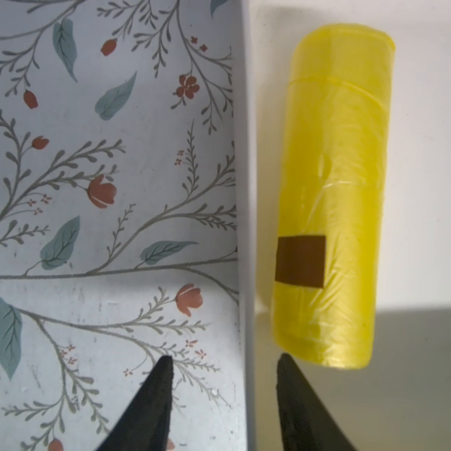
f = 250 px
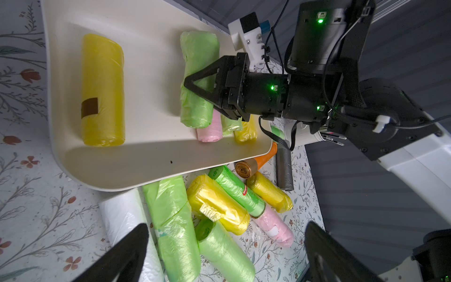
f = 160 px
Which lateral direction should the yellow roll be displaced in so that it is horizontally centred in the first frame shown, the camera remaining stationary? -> left
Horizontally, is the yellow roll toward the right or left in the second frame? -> left
